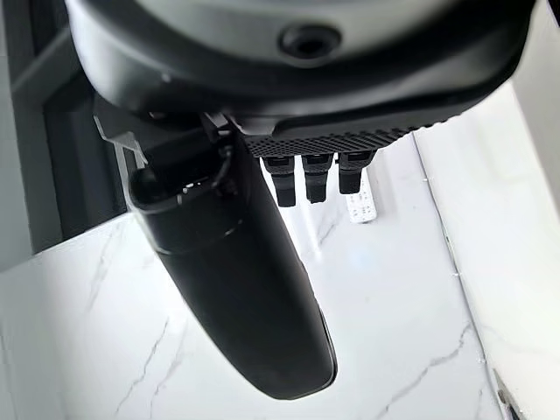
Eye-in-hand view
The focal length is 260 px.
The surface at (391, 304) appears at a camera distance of 27.5 inches.
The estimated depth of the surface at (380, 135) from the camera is 2.9 inches.
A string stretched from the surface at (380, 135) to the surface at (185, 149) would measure 2.0 inches.
